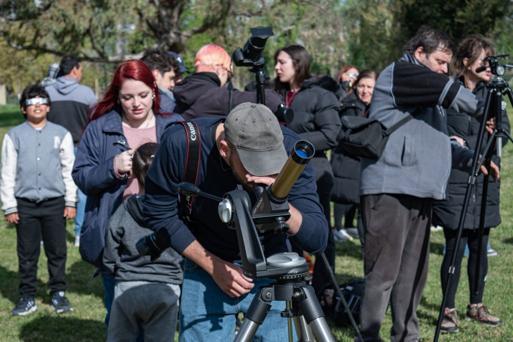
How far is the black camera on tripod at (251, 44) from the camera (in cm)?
763.3
